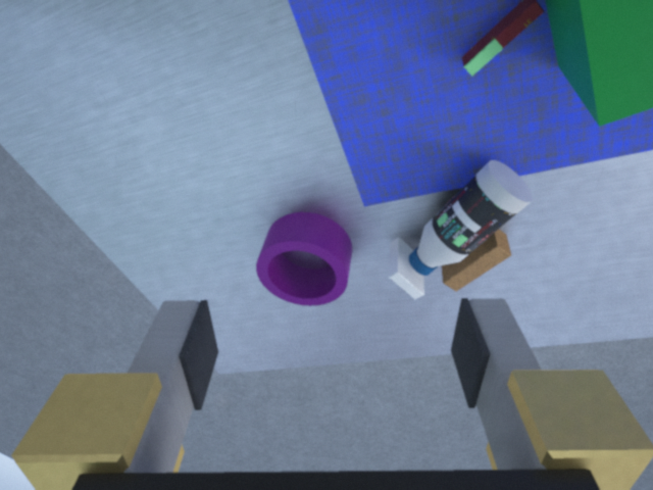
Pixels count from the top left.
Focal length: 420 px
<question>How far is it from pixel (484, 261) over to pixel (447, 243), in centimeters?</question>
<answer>Around 6 cm.</answer>
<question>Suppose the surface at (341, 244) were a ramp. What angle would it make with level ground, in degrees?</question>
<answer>Around 90 degrees.</answer>
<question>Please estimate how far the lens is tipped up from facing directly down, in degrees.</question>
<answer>Around 44 degrees.</answer>
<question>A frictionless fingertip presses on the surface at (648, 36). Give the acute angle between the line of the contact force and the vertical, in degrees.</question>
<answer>Around 0 degrees.</answer>
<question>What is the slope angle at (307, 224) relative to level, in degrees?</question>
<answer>Around 90 degrees.</answer>
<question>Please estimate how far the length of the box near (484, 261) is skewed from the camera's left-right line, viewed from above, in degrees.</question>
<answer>Around 56 degrees.</answer>
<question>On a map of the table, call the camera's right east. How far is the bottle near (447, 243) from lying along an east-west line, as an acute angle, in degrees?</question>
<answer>Around 61 degrees.</answer>
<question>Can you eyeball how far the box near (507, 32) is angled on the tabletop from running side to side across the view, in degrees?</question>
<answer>Around 51 degrees.</answer>
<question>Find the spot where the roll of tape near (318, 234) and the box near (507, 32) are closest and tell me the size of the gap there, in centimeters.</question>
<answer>Around 20 cm.</answer>
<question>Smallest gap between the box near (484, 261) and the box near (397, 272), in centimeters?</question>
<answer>Around 2 cm.</answer>
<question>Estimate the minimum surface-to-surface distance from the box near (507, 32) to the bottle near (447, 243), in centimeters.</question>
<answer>Around 8 cm.</answer>
